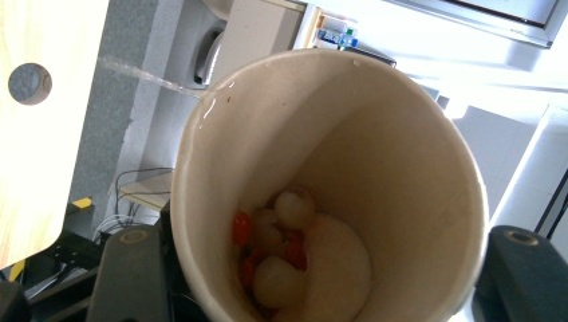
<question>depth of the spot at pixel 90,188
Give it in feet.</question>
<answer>4.5 ft</answer>
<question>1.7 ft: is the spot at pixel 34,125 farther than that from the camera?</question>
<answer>no</answer>
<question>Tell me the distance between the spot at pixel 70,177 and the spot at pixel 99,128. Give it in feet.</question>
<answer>3.3 ft</answer>
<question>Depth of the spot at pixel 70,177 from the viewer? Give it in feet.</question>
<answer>1.4 ft</answer>
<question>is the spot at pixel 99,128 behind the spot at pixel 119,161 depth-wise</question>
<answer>no</answer>
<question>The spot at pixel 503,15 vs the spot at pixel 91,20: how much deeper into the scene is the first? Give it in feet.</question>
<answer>3.4 ft</answer>
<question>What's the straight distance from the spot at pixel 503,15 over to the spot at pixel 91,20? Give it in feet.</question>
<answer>5.8 ft</answer>
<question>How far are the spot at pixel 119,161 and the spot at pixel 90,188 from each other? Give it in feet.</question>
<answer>0.6 ft</answer>
